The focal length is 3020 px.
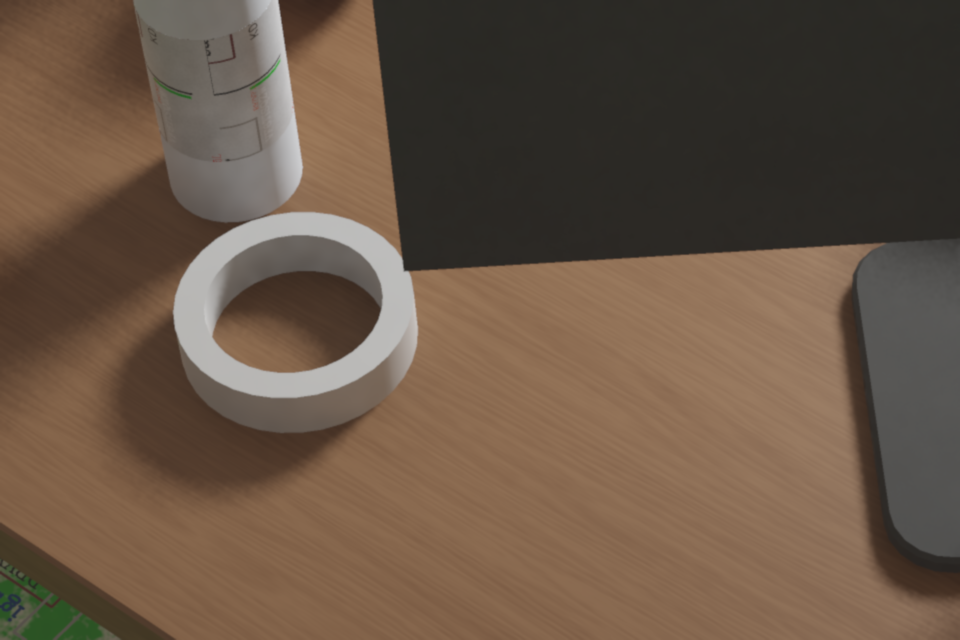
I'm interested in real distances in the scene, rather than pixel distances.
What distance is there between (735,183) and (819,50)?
0.075 m

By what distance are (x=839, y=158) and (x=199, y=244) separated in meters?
0.331

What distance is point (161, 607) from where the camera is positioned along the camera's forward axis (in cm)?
121.2

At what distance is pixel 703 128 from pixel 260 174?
0.275 meters

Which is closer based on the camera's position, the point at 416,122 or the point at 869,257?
the point at 416,122

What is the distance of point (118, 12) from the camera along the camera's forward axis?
1.429m

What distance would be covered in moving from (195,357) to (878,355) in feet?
0.937

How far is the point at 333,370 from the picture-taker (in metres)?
1.253

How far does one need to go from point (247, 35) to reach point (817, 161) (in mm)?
265

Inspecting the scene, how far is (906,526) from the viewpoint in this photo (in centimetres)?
120.5

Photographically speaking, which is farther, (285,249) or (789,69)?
(285,249)

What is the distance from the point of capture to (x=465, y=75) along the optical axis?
1087 millimetres

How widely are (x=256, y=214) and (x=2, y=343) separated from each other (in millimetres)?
127

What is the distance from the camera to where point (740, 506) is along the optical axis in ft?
4.027

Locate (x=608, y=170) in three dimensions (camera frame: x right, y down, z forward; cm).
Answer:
(4.8, -5.6, 112.9)

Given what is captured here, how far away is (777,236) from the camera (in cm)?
116.1

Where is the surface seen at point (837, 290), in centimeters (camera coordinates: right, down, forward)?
(15.4, -1.3, 129.7)

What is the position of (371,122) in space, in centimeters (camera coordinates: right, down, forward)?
(-4.9, -9.0, 137.4)

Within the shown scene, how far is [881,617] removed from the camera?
1.190 m

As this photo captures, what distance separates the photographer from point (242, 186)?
1.323 metres
